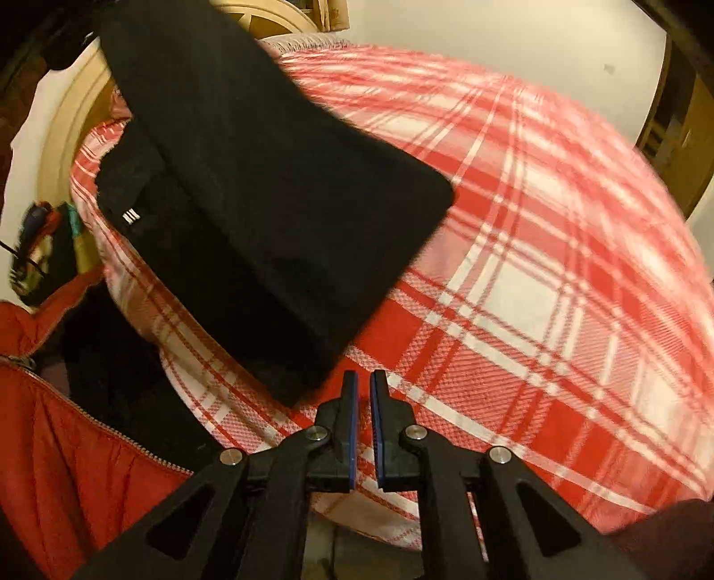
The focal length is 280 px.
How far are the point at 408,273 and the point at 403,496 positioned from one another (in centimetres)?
13.1

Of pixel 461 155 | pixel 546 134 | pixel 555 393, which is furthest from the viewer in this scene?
pixel 546 134

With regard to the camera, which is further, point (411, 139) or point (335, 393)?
point (411, 139)

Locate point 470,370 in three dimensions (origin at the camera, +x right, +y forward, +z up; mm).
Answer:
(61, 138, -35)

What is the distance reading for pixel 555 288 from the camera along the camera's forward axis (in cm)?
15.1

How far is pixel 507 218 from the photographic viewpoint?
0.181 meters

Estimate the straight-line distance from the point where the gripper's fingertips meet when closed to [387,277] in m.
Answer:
0.068

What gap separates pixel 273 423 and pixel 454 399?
0.344 feet

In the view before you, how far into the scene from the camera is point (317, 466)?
0.068 meters

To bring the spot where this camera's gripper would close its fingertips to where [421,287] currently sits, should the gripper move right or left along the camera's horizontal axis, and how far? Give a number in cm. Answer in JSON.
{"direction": "right", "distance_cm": 3.7}

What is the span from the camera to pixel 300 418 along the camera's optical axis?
14.6 cm

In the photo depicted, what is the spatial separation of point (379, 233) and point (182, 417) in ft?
0.641

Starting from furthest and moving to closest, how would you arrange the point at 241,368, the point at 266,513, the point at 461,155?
the point at 461,155
the point at 241,368
the point at 266,513

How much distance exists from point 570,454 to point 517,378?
0.203ft

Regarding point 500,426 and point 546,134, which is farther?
point 546,134

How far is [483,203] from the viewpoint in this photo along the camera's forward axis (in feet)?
0.622

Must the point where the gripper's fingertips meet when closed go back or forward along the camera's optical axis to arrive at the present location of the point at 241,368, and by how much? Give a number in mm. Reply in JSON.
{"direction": "forward", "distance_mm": 34}

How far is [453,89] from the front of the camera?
40.0 centimetres

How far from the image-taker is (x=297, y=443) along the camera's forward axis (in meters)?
0.073

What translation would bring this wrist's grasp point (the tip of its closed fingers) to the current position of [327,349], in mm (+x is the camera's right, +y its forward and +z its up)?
(-18, 22, 13)

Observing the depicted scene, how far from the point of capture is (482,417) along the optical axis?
0.127 m

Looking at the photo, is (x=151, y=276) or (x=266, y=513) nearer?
(x=266, y=513)

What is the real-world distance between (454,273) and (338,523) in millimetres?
173

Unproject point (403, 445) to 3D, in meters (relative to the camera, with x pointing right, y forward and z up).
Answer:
(0.014, 0.075, -0.042)

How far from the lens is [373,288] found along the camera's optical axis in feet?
0.536

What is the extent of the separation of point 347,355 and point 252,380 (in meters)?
0.065

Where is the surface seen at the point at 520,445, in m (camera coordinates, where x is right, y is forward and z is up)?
(0.088, 0.116, -0.075)
